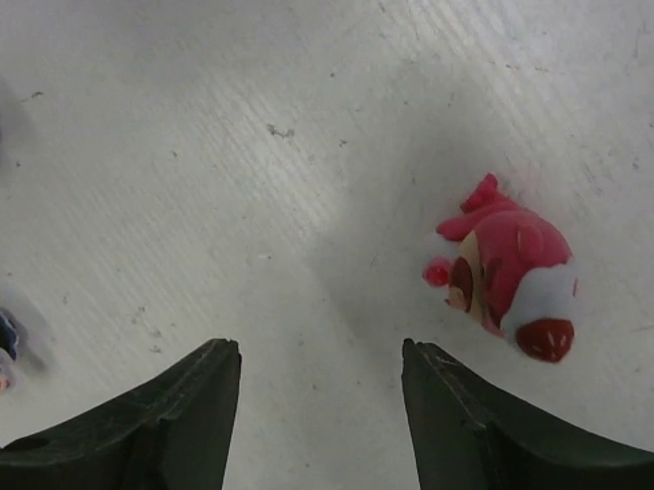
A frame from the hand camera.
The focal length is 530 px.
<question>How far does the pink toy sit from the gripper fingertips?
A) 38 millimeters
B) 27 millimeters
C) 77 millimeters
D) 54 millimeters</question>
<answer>D) 54 millimeters</answer>
